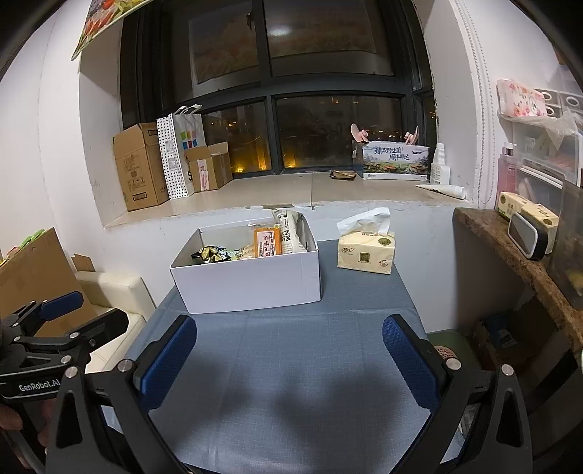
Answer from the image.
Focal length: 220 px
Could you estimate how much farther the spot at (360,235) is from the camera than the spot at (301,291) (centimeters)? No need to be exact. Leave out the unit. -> 8
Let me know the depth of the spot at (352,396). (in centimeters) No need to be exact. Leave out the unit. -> 26
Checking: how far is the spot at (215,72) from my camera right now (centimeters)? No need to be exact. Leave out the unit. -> 90
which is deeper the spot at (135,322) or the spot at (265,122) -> spot at (265,122)
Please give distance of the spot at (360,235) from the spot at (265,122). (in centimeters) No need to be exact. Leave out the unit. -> 85
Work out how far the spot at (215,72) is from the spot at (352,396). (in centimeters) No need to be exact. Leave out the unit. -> 145
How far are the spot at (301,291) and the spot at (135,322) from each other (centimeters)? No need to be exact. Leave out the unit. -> 82
